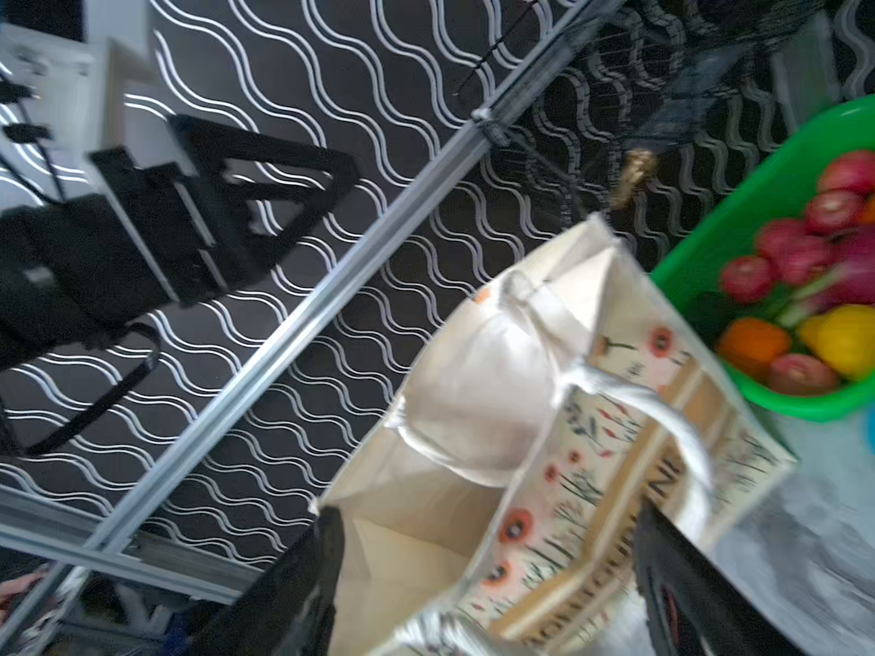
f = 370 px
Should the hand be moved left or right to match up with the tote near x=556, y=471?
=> right
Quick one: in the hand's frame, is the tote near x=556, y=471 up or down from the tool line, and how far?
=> Down by 136 millimetres
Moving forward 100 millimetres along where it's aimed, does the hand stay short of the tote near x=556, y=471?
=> Yep
